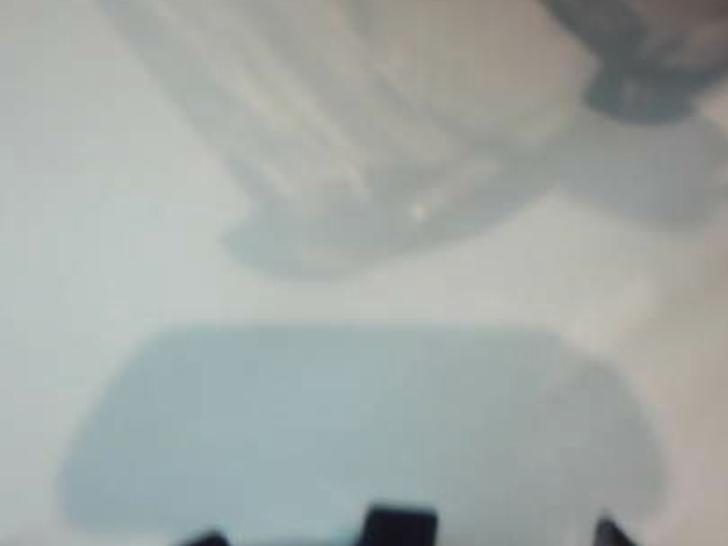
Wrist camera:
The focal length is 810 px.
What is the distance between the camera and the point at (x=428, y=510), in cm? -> 11.8 cm.
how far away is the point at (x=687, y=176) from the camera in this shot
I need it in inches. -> 5.9 in.
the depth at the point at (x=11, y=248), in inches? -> 5.1 in.
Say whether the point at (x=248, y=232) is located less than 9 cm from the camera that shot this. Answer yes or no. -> No.
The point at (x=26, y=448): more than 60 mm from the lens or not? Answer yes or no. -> Yes.
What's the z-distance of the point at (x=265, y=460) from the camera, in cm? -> 11.9 cm.
